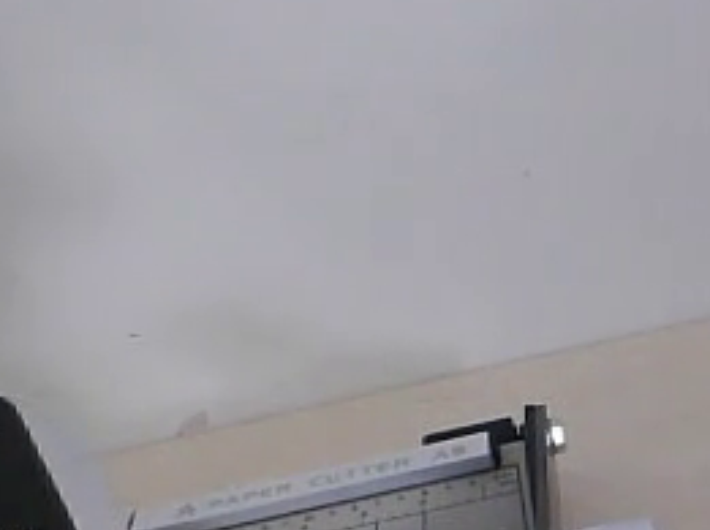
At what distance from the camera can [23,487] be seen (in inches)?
12.78

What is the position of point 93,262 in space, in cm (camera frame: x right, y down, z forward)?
(-13.8, -0.1, 70.5)

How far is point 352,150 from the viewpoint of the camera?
26.32 inches

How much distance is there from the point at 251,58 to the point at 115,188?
3.96 inches

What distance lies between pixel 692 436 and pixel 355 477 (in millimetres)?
155

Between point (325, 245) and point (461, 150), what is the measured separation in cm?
8.6

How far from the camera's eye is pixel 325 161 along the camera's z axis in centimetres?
67.2

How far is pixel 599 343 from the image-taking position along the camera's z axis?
703mm

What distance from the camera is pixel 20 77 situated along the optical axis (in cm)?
66.2

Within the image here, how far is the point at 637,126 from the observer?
0.65 m

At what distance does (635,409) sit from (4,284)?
33.5 centimetres

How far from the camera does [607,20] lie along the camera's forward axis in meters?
0.63

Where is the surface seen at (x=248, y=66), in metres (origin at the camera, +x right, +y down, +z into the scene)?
(-0.051, -0.095, 0.653)

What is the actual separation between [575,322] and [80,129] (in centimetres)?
27.2

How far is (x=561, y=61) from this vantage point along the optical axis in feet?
2.11

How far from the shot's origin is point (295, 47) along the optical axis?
25.48 inches

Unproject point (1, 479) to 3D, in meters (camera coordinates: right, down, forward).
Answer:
(-0.087, 0.053, 0.325)

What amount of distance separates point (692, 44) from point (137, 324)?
31.6cm
